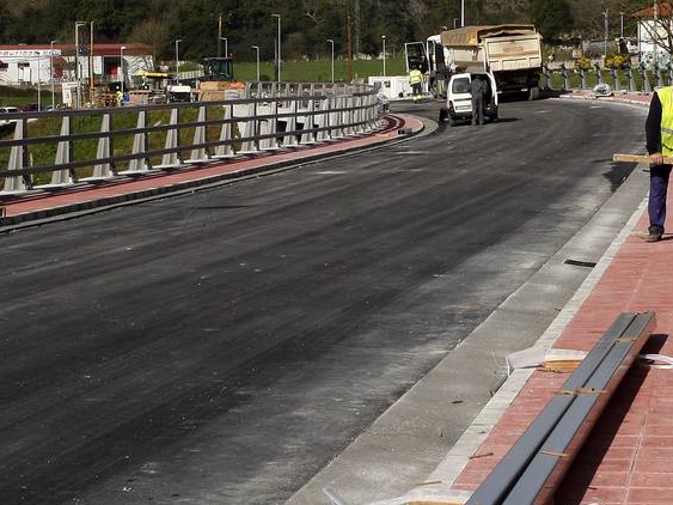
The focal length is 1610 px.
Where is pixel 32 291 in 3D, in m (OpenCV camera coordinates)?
(-2.50, 0.32, 13.24)

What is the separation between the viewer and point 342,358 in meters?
10.4

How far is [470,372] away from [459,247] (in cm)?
695

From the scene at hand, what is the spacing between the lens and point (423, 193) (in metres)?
24.2

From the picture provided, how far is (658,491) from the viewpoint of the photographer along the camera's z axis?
6.66 meters

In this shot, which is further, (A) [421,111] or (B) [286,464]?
(A) [421,111]

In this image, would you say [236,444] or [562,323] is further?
[562,323]

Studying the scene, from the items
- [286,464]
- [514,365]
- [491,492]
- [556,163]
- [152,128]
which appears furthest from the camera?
[556,163]

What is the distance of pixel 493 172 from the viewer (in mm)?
28934

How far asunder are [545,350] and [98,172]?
17905 millimetres

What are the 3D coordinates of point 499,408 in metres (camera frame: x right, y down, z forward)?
(0.84, 0.80, 8.33)

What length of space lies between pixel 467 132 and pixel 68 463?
41.7 meters

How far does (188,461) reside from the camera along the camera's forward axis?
7.69m

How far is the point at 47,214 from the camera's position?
2025cm

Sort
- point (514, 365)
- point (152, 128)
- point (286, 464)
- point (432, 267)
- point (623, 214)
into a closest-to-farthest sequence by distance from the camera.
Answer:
point (286, 464) → point (514, 365) → point (432, 267) → point (623, 214) → point (152, 128)

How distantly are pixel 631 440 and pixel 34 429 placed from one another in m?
2.99

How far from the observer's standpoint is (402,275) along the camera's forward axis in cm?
1443

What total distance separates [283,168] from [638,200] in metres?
9.62

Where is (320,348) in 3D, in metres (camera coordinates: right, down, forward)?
(-0.10, 0.64, 10.69)

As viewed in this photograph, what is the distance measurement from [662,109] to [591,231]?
7.71 feet

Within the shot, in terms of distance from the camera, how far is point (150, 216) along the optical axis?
67.9 ft

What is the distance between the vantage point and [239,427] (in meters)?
8.38

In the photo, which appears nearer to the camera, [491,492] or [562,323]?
[491,492]
